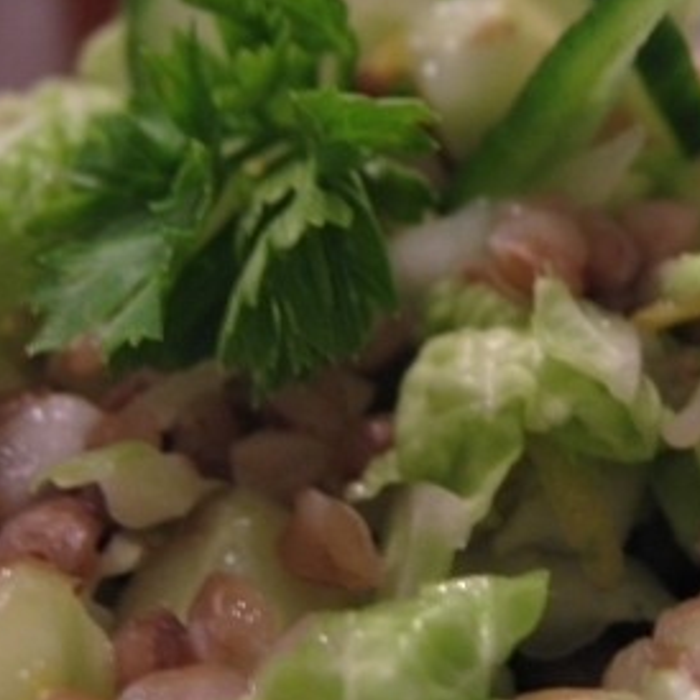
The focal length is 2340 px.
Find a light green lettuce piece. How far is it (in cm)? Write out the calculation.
Location: (525, 440)
Endpoints: (407, 593), (614, 318)
Span in the image = √((614 - 407)² + (593 - 318)²) = 344 px
Physical span ≈ 2.2 cm
Distance = focal length · physical span / span in the image = 2340 · 2.2 / 344 = 15.0 cm
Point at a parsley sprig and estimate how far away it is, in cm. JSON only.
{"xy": [241, 185], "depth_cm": 15.2}
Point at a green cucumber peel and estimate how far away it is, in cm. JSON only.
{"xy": [568, 90], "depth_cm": 15.8}
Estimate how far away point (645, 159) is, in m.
0.168
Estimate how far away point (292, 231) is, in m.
0.146
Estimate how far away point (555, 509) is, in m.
0.147
